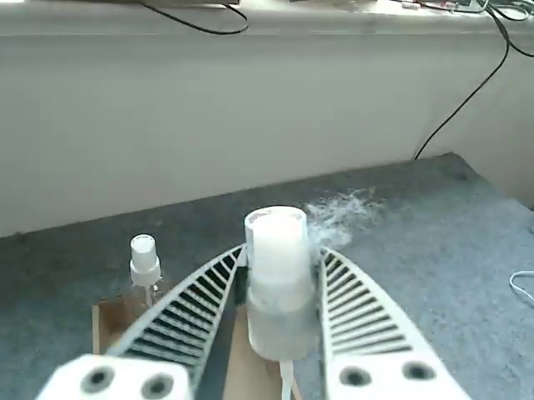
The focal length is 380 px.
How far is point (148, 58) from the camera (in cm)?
41.2
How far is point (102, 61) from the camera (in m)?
0.393
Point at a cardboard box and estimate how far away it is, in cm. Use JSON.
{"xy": [253, 377], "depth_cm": 35.8}
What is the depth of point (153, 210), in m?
0.537
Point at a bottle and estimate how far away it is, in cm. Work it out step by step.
Pixel: (148, 287)
Edges: (130, 276), (166, 280)
Span in the image = sqrt((166 - 130)^2 + (280 - 276)^2) = 36 px
Physical span ≈ 2.9 cm
Depth = focal length * physical span / span in the image = 380 * 2.9 / 36 = 30.6 cm
